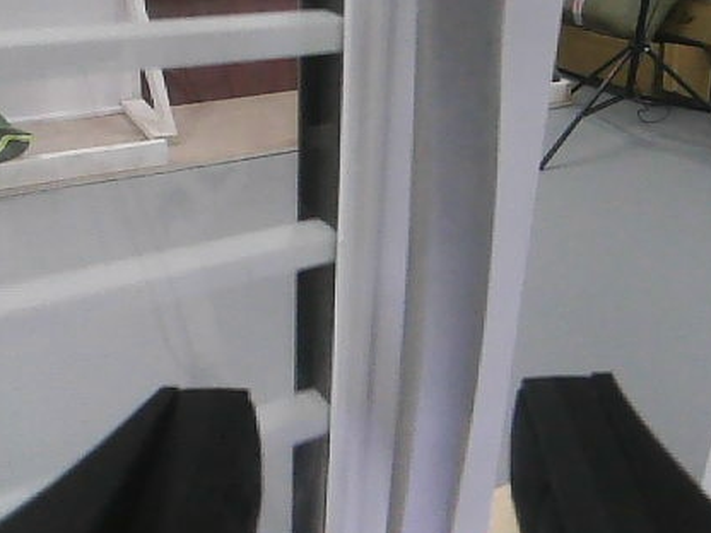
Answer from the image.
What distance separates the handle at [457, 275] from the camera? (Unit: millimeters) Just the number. 223
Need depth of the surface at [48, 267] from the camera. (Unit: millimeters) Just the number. 239
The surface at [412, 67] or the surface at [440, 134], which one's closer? surface at [440, 134]
